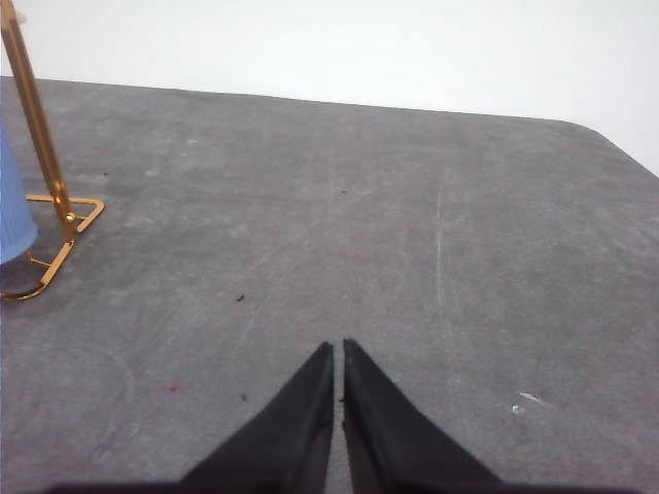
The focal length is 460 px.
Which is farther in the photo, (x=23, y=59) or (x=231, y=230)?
(x=231, y=230)

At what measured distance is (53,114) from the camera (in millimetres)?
555

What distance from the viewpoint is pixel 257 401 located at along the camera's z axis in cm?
24.5

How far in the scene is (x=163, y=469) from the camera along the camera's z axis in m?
0.211

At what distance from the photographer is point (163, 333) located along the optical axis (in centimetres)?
27.9

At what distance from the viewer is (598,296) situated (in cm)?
34.8

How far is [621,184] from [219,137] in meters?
0.461

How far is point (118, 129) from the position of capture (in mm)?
536

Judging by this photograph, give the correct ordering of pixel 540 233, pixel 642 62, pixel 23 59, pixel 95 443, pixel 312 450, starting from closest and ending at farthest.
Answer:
pixel 312 450
pixel 95 443
pixel 23 59
pixel 540 233
pixel 642 62

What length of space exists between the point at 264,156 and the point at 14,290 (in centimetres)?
27.4

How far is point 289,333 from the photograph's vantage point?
28.8 centimetres

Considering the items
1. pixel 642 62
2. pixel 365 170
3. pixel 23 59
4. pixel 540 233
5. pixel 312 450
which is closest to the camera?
pixel 312 450

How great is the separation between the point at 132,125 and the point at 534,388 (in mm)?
504

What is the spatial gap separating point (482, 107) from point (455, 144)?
144 millimetres

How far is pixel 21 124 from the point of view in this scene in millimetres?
525

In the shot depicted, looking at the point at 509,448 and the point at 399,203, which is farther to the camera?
the point at 399,203

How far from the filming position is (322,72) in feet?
2.192

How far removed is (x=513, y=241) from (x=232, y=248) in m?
0.238

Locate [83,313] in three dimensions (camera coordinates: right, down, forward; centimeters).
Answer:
(-15.7, 4.2, 28.8)

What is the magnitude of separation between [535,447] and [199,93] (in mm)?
623

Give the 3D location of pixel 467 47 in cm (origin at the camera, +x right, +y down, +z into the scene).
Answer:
(18.0, -27.6, 65.1)

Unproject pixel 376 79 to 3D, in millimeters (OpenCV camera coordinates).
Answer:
(55, -240, 674)

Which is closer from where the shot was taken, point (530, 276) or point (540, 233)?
point (530, 276)
